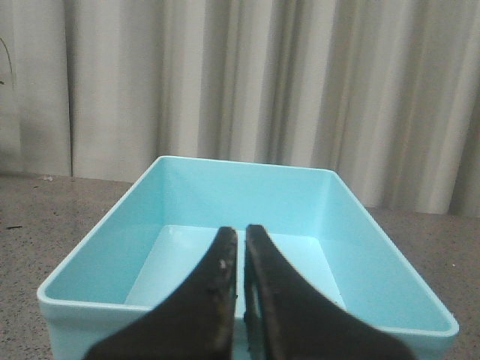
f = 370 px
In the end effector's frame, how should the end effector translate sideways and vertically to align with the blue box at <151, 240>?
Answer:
left by 10.3 cm, down by 16.9 cm
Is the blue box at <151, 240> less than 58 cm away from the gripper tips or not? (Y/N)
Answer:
Y
